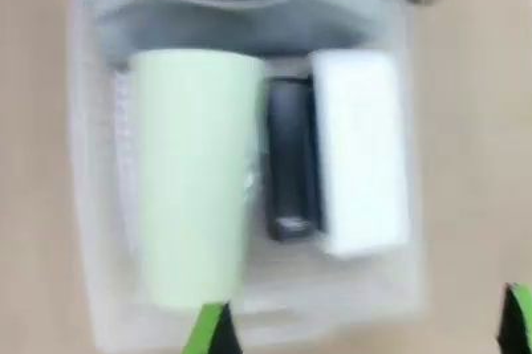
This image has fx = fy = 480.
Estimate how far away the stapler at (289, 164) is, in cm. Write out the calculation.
Physical size ≈ 11.1 cm
Edges: (284, 77), (295, 240)
Size in the image = √((295 - 284)² + (240 - 77)²) = 163 px
Distance from the camera = focal length · physical size / size in the image = 480 · 11.1 / 163 = 32.7 cm
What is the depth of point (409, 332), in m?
0.39
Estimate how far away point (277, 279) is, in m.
0.37
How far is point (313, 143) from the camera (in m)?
0.32
